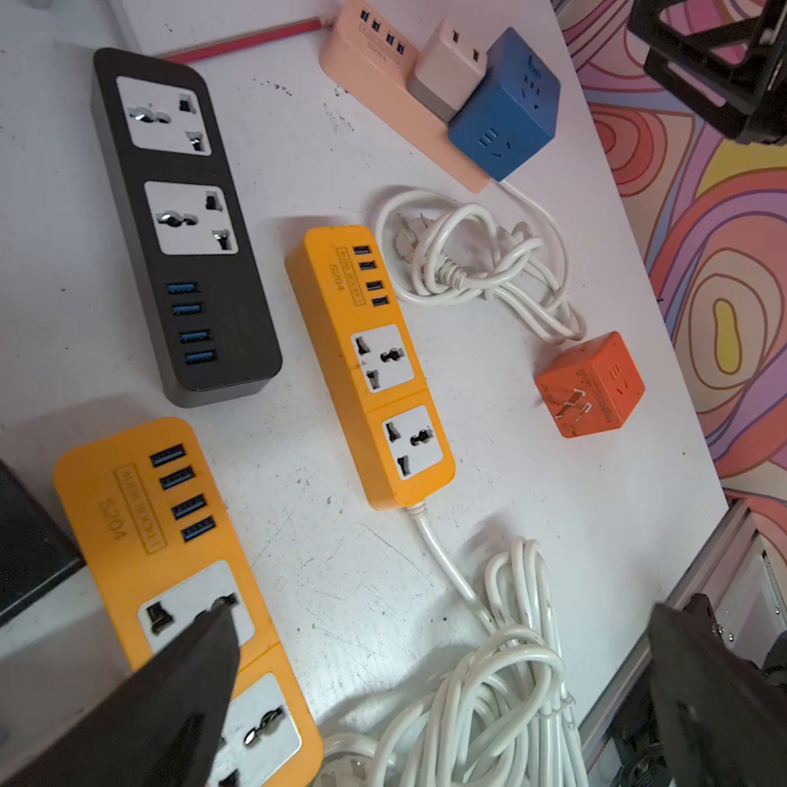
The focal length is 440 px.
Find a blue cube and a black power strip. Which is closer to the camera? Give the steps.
Blue cube: pixel (503, 126), depth ~ 32.7 cm
Black power strip: pixel (219, 356), depth ~ 20.3 cm
Comparison: 20.3 < 32.7
Closer to the camera: black power strip
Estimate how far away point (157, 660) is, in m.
0.078
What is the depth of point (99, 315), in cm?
20.4
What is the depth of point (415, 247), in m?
0.309
